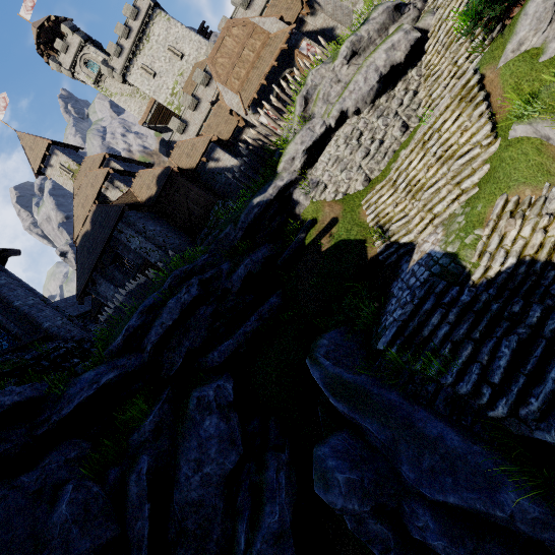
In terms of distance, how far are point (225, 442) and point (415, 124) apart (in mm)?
13988

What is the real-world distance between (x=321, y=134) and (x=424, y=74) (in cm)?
487

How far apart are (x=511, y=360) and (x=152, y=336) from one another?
964cm

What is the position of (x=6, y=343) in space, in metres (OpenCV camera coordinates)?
(-9.78, 2.33, 11.90)

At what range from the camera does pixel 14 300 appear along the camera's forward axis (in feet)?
43.3

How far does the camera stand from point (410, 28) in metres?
12.9

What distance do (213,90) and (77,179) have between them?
17.9 metres

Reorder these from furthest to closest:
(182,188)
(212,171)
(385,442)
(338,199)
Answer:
(212,171), (182,188), (338,199), (385,442)

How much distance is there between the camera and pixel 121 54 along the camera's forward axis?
1677 inches

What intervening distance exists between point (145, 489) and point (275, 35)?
25237 mm

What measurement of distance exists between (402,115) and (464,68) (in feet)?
10.8

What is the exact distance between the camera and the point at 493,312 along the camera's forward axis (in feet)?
21.5

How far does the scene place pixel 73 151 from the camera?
34.9 m

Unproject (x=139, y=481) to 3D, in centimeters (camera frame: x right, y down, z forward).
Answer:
(-345, 509, 841)

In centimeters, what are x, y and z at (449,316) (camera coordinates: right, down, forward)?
(377, 83, 713)

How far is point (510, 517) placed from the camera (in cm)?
493

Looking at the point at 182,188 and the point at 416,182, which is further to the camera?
the point at 182,188

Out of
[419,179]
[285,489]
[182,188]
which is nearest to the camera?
[285,489]

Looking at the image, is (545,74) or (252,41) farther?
(252,41)

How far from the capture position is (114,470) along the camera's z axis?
8.88m

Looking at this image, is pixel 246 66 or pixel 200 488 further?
pixel 246 66

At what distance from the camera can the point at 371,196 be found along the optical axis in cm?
1303

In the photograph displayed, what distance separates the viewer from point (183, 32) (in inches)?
1614
